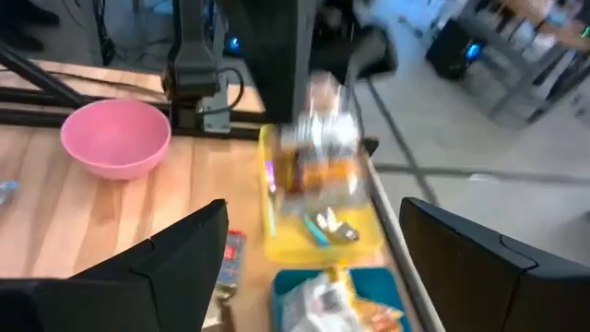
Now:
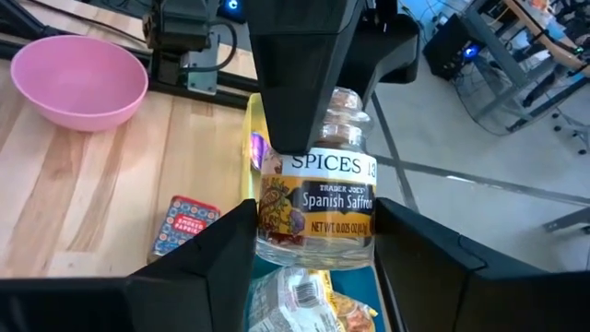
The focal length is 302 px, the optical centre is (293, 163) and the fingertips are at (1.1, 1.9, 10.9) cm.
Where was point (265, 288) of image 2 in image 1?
[294, 300]
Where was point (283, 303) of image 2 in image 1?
[311, 311]
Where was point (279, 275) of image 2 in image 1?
[305, 287]
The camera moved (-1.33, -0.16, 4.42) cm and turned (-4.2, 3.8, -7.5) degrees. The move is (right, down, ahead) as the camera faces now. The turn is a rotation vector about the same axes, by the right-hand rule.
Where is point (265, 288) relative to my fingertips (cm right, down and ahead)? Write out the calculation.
In image 1: (294, 300)
Lens distortion: small
With the camera's turn undone = (294, 300) rotated by (4.2, -3.8, 7.5) degrees = (258, 272)
Shift in y = 272 - 288 = -16 px
Pixels from centre = 272 - 163 = 109 px
Depth = (focal length * move down - pixels from centre * move ahead) / shift = (302 * (-0.16) - 109 * 4.42) / (-16) = (-48.32 - 481.78) / (-16) = -530.1 / (-16) = 33.1 cm
Right of the camera = (x - centre x) * depth / focal length = (265 - 293) * 33.1 / 302 = -3.1 cm
Down from the camera = (y - centre y) * depth / focal length = (288 - 163) * 33.1 / 302 = 13.7 cm
Offset = (right, down, depth) - fingertips = (-3.1, 13.7, 33.1) - (1.1, 1.9, 10.9) = (-4.2, 11.8, 22.2) cm
Between the fingers? no
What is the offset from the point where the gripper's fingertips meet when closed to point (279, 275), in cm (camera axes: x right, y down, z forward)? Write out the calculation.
In image 1: (305, 287)
Lens distortion: small
With the camera's turn undone = (305, 287) rotated by (4.2, -3.8, 7.5) degrees = (271, 261)
Shift in y = 261 - 275 = -14 px
Pixels from centre = 261 - 163 = 98 px
Depth = (focal length * move down - pixels from centre * move ahead) / shift = (302 * (-0.16) - 98 * 4.42) / (-14) = (-48.32 - 433.16) / (-14) = -481.48 / (-14) = 34.4 cm
Right of the camera = (x - centre x) * depth / focal length = (279 - 293) * 34.4 / 302 = -1.6 cm
Down from the camera = (y - centre y) * depth / focal length = (275 - 163) * 34.4 / 302 = 12.8 cm
Offset = (right, down, depth) - fingertips = (-1.6, 12.8, 34.4) - (1.1, 1.9, 10.9) = (-2.7, 10.9, 23.5) cm
Between the fingers? no
